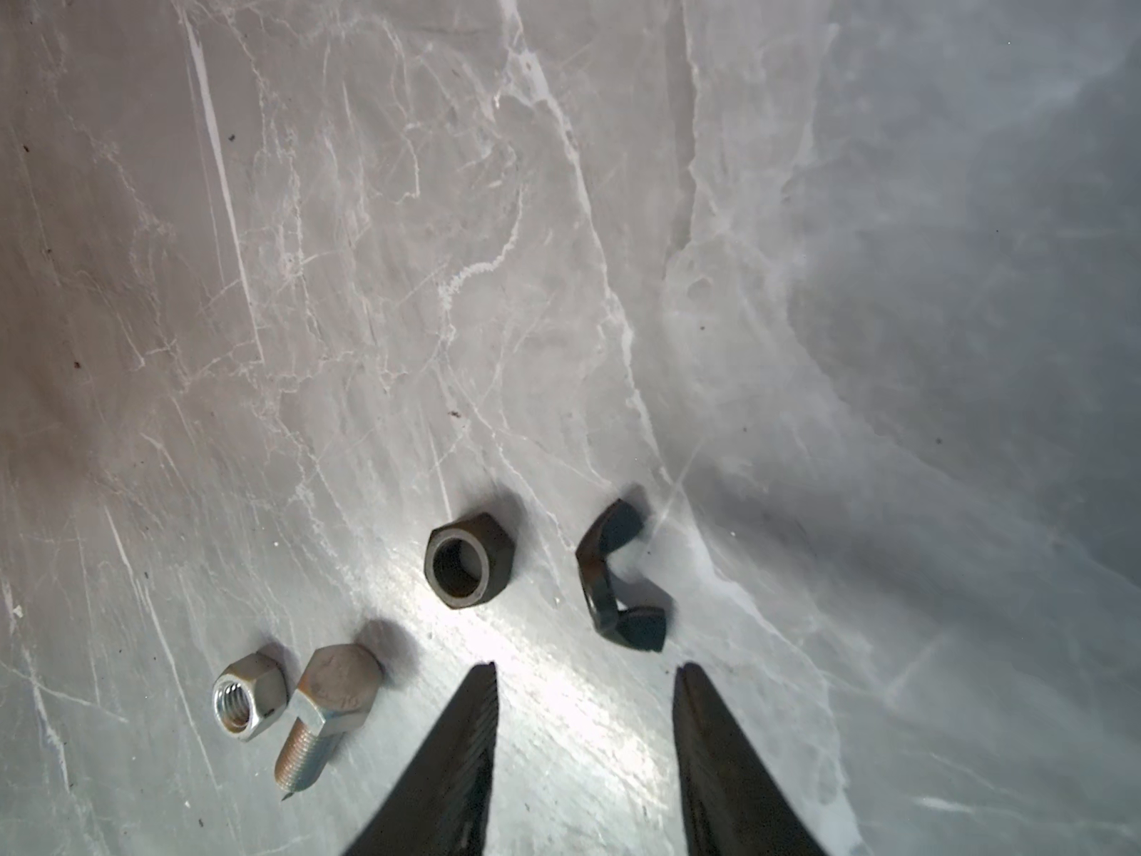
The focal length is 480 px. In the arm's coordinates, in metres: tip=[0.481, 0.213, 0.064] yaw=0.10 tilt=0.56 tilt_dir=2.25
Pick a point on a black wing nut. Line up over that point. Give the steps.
Black wing nut: pixel (595, 583)
Going straight down, the gripper lands at: (623, 616)
Gap right in the picture ≈ -0.007 m
Gap up in the picture ≈ 0.009 m
Picture right, in the arm's axes = (cos(yaw), sin(yaw)) = (cos(0.10), sin(0.10)) = (0.995, 0.100)
Picture up, in the arm's axes = (-sin(yaw), cos(yaw)) = (-0.100, 0.995)
Move = gap right × picture right + gap up × picture up = -0.007 × (0.995, 0.100) + 0.009 × (-0.100, 0.995) = (-0.008, 0.008) m
Goal = tip + move = (0.481, 0.213) + (-0.008, 0.008) = (0.473, 0.221) m
Length of the move = √((-0.008)² + 0.008²) = 0.011 m
Lined up before moving (within 0.02 m)? 0.011 < 0.02, so yes
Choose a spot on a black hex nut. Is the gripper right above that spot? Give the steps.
Black hex nut: pixel (468, 561)
Going straight down, the gripper lands at: (623, 616)
Gap right in the picture ≈ -0.053 m
Gap up in the picture ≈ 0.007 m
Picture right, in the arm's axes = (cos(yaw), sin(yaw)) = (cos(0.10), sin(0.10)) = (0.995, 0.100)
Picture up, in the arm's axes = (-sin(yaw), cos(yaw)) = (-0.100, 0.995)
Move = gap right × picture right + gap up × picture up = -0.053 × (0.995, 0.100) + 0.007 × (-0.100, 0.995) = (-0.053, 0.002) m
Goal = tip + move = (0.481, 0.213) + (-0.053, 0.002) = (0.428, 0.215) m
Length of the move = √((-0.053)² + 0.002²) = 0.053 m
Lined up (within 0.02 m)? 0.053 ≥ 0.02, so no
